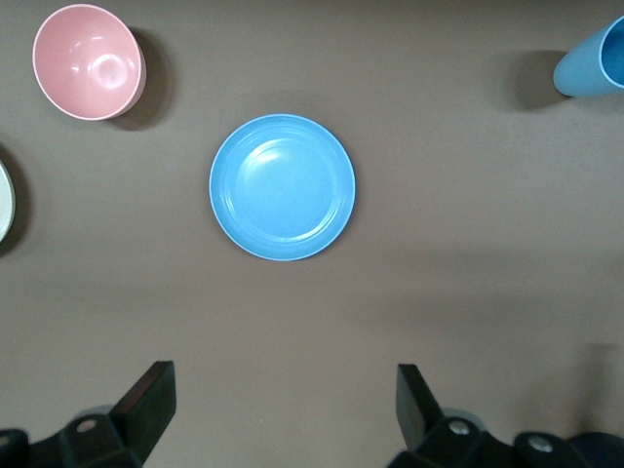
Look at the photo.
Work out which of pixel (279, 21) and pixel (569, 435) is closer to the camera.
pixel (279, 21)
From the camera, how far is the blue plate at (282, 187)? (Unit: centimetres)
52.9 centimeters
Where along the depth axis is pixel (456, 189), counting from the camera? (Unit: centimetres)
52.8 centimeters
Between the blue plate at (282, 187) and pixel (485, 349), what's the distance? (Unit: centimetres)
38.7 centimeters
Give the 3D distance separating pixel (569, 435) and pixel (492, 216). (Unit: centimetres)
37.3 centimeters
